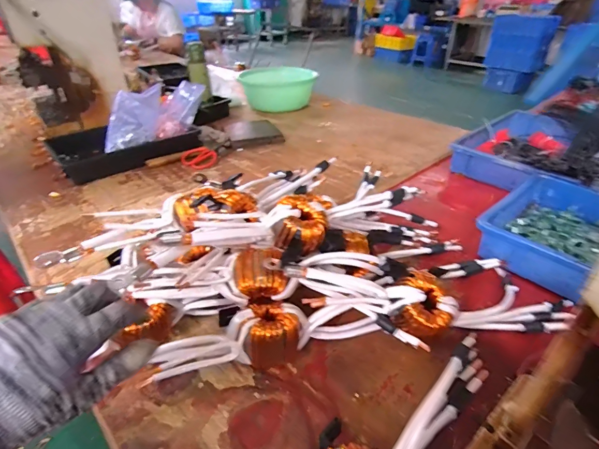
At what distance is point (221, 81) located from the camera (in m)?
1.374

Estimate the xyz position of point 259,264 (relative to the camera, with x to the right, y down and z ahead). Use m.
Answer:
(-0.053, 0.052, 0.472)

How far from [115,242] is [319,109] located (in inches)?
40.63

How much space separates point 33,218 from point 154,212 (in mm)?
422

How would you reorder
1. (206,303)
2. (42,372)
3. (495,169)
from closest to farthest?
1. (42,372)
2. (206,303)
3. (495,169)

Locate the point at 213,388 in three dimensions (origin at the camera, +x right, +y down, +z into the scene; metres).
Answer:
(-0.105, 0.200, 0.438)

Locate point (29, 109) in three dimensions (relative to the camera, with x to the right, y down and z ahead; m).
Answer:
(-1.073, -0.458, 1.433)

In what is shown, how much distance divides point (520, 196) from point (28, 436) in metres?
0.753

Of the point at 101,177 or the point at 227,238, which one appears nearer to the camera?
the point at 227,238

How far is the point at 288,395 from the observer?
1.414ft

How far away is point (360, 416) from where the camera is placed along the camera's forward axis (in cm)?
41.0

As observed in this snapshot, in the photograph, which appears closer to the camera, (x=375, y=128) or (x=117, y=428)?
(x=117, y=428)

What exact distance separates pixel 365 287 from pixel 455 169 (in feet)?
1.924

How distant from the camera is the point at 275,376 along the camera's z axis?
449mm

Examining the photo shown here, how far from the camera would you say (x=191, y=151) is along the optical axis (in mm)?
993

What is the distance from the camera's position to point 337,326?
504mm

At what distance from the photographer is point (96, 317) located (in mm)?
255

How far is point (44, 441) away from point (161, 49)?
7.383 feet

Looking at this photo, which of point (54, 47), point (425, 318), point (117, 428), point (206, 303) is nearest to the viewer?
point (117, 428)

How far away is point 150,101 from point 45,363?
0.850m

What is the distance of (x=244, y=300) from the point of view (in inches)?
18.55

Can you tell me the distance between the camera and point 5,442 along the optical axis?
227 mm

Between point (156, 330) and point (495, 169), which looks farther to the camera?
point (495, 169)
